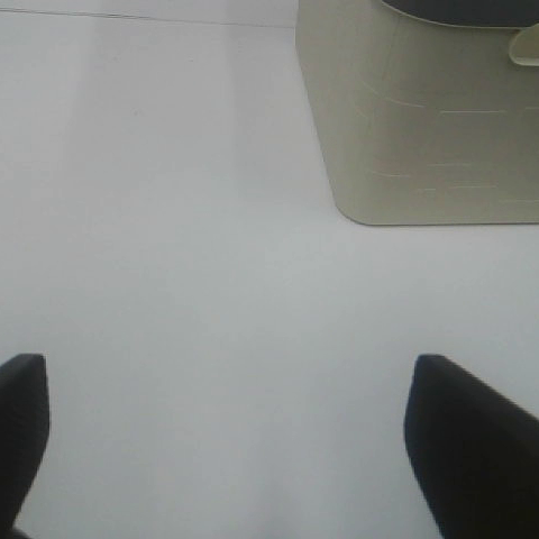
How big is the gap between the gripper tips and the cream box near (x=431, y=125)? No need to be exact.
33 centimeters

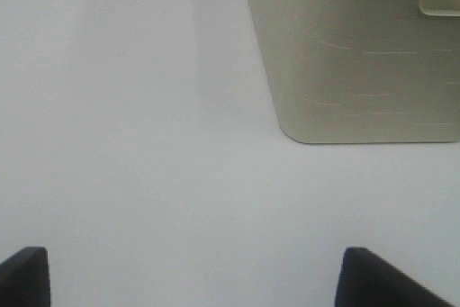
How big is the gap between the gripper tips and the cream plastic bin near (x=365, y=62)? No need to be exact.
34 centimeters

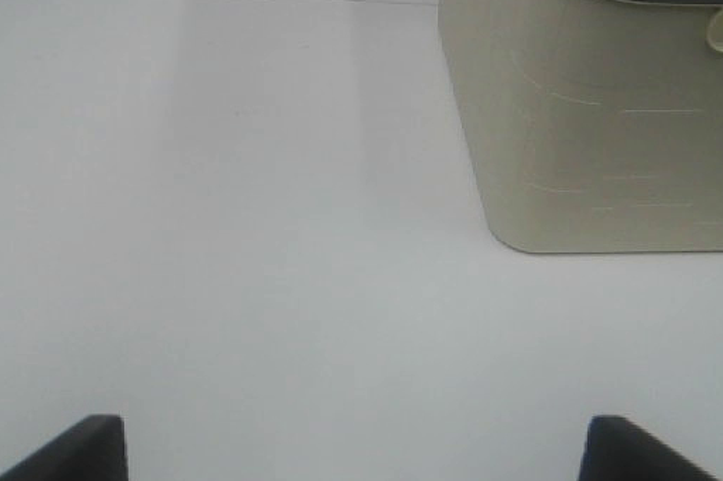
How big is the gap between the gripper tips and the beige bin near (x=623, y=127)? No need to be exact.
34 centimeters

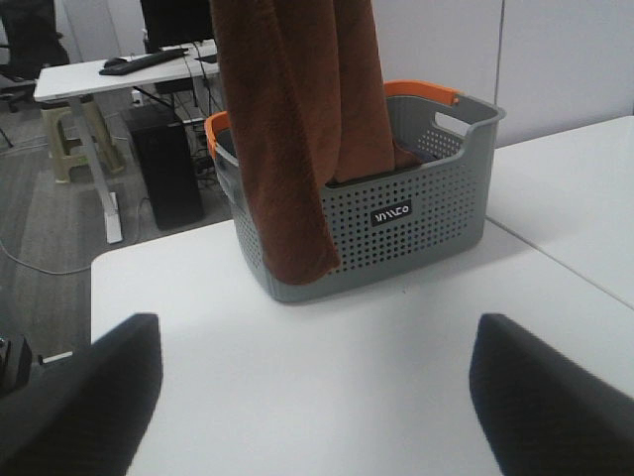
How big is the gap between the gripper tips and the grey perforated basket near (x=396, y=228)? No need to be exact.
42 centimeters

